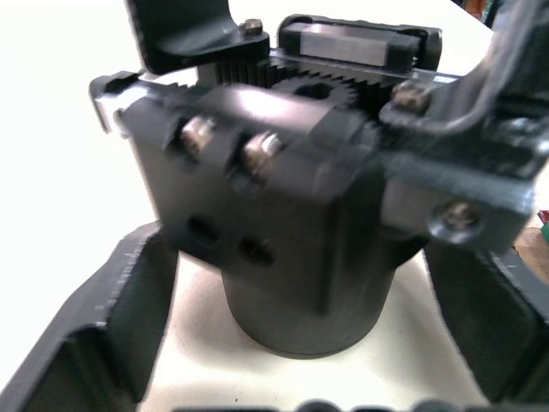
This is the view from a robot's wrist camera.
Q: The point at (224, 268) — depth?
a: 6.1 centimetres b: 13.4 centimetres c: 29.4 centimetres d: 64.4 centimetres
A: a
Q: Tell me how far it is between the point at (99, 332) and the point at (434, 354).
a: 0.8 centimetres b: 3.8 centimetres c: 1.8 centimetres d: 8.0 centimetres
A: d
Q: How far away from the viewer does the point at (473, 383) sit?
a: 17.1 centimetres b: 4.0 centimetres c: 8.2 centimetres
A: c
Q: Checking: how far is the point at (99, 332) from my camera right now?
a: 25.8 centimetres b: 12.2 centimetres c: 5.7 centimetres
A: c
